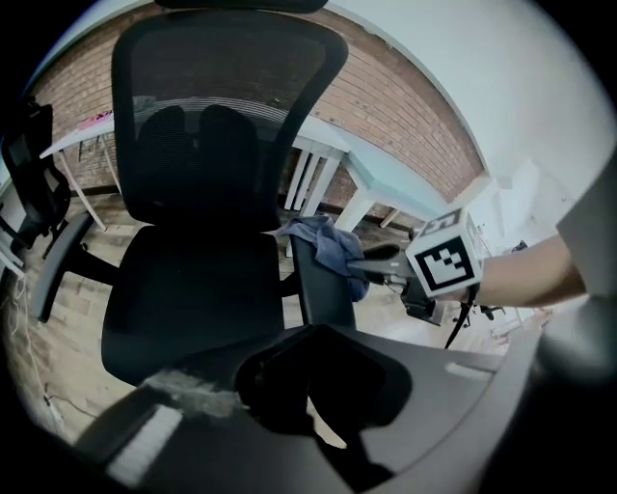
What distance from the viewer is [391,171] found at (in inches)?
19.82

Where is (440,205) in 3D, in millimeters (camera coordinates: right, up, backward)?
(695, 269, -623)

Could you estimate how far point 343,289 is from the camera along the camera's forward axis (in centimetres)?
22.5

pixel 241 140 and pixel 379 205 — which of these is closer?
pixel 241 140

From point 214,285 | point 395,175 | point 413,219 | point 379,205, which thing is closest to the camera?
point 214,285

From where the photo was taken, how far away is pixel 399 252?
19.3cm

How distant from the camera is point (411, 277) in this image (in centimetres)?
15.9

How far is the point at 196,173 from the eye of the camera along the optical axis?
0.814ft

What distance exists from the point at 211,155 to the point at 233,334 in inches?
15.37

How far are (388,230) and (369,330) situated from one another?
1.31 meters

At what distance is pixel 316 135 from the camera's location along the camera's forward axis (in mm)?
393

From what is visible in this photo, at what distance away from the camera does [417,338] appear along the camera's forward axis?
0.99 m

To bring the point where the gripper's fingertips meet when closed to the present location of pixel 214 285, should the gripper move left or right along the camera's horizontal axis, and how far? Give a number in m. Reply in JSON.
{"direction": "left", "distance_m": 0.251}

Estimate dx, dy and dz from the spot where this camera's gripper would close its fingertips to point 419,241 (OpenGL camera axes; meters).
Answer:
(0.100, 0.067, -0.018)

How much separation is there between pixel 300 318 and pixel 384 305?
701 mm

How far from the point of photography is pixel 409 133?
2.652ft

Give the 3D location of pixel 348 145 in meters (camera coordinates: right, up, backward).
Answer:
(0.127, 0.396, -0.442)

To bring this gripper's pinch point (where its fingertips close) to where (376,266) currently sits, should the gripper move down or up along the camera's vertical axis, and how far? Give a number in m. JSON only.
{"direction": "up", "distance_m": 0.036}

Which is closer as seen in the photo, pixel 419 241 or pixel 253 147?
pixel 419 241

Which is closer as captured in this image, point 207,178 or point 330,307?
point 330,307

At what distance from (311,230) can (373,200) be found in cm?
27.2

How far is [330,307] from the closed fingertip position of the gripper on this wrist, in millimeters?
87

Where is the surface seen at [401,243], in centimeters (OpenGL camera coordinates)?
(13.9, 1.8, -20.8)

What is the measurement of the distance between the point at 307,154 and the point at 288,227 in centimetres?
87.5

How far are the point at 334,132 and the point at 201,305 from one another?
0.79 m

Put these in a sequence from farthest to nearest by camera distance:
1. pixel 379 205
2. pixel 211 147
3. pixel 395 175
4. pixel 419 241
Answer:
pixel 379 205
pixel 395 175
pixel 211 147
pixel 419 241

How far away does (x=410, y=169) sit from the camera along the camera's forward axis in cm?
98.6
